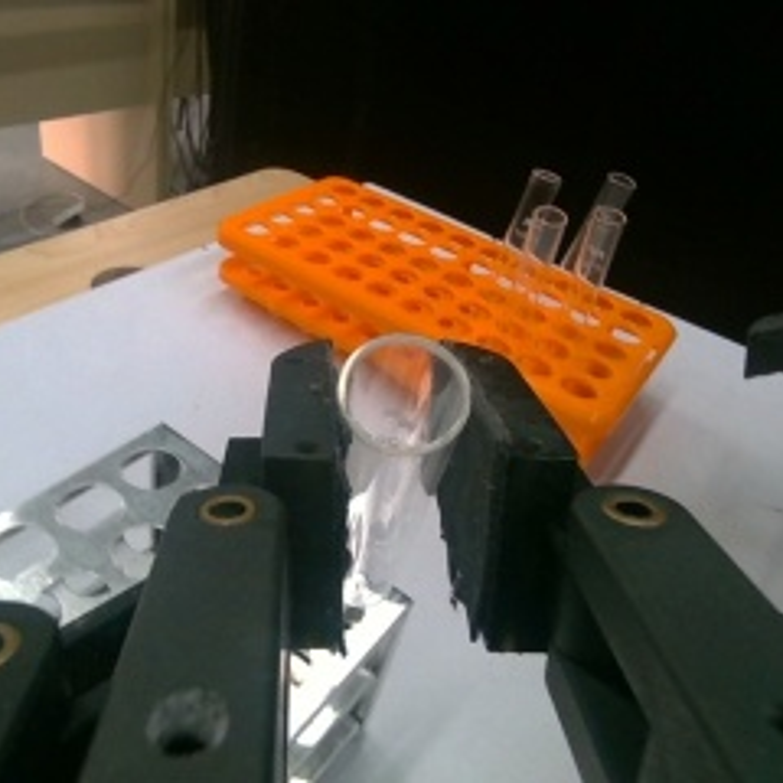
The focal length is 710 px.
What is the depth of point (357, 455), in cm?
9.0
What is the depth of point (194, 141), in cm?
182.6
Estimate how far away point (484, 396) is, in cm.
9.2
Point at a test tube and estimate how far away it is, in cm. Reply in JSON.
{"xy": [393, 464], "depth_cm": 9.0}
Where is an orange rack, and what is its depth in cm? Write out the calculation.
Location: (353, 262)
Edge pixels: (240, 213), (638, 393)
Apparent size = √((638 - 240)² + (393 - 213)²) = 437 px
Physical size ≈ 24.3 cm
Distance = focal length × physical size / apparent size = 710 × 24.3 / 437 = 39.5 cm
